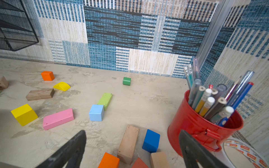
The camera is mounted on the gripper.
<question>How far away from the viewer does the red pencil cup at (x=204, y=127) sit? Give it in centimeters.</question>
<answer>15.5 centimetres.</answer>
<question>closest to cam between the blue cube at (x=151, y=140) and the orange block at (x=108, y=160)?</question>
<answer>It's the orange block.</answer>
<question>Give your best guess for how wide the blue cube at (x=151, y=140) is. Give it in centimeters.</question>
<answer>It's about 3.0 centimetres across.</answer>
